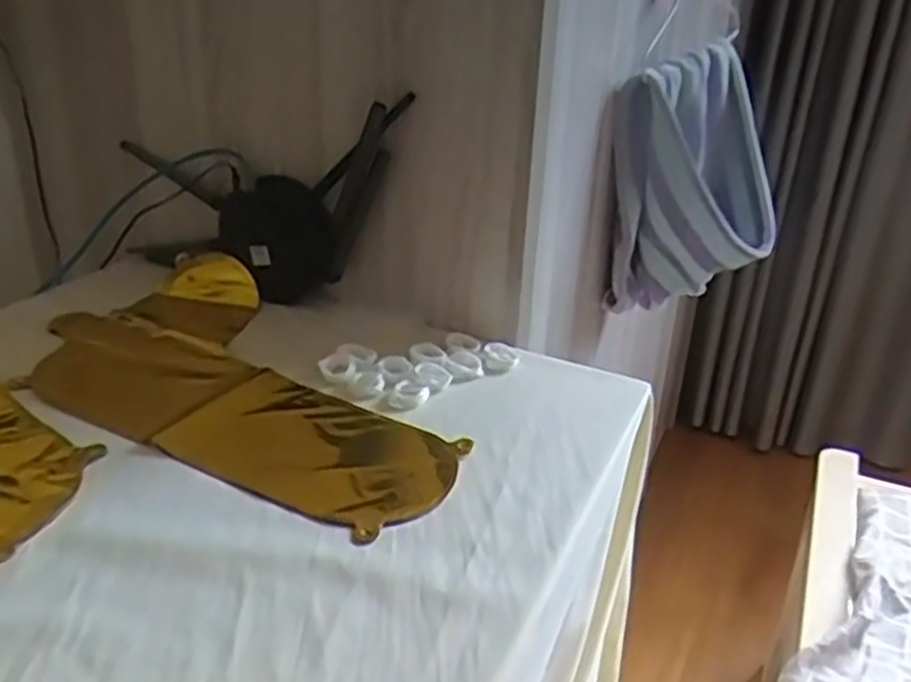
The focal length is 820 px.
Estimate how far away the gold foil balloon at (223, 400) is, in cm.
64.6
